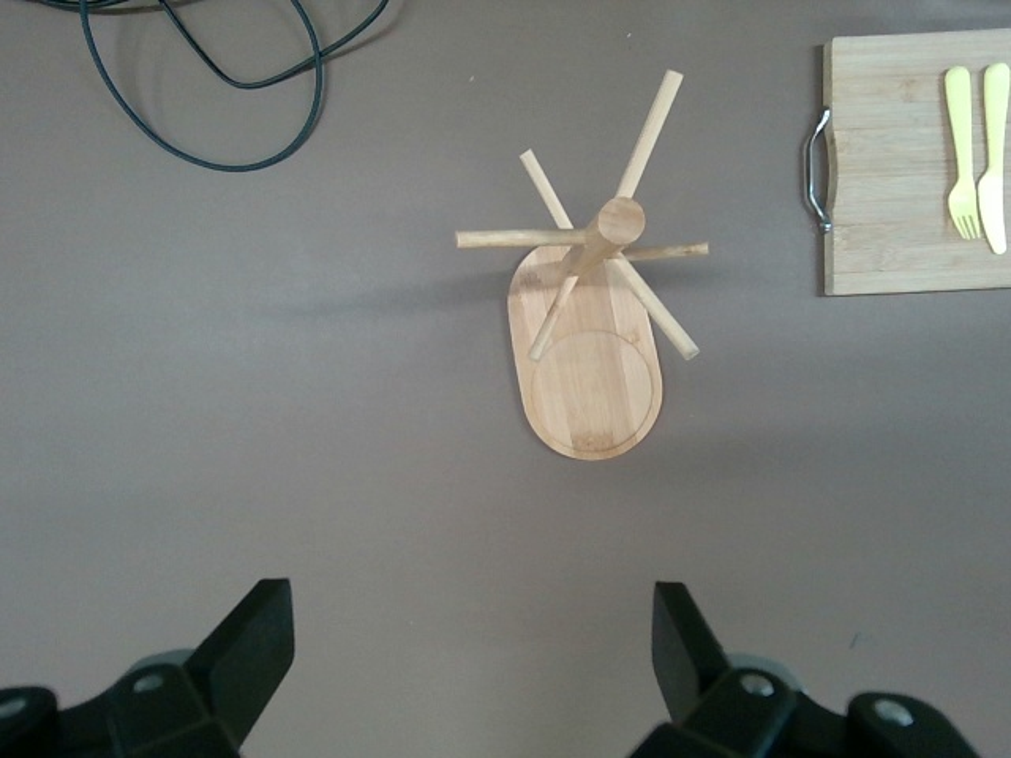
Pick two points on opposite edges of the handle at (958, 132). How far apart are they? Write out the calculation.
Actual span ≈ 10.1 cm
Edges: (957, 67), (960, 179)
Span in the image = sqrt((960 - 957)^2 + (179 - 67)^2) = 112 px
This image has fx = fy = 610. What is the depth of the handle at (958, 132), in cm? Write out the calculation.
Depth = focal length * actual span / span in the image = 610 * 10.1 / 112 = 55.0 cm
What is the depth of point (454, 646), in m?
0.633
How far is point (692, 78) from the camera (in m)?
0.587
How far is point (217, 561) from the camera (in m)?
0.624
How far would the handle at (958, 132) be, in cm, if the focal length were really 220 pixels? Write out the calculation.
Depth = focal length * actual span / span in the image = 220 * 10.1 / 112 = 19.8 cm
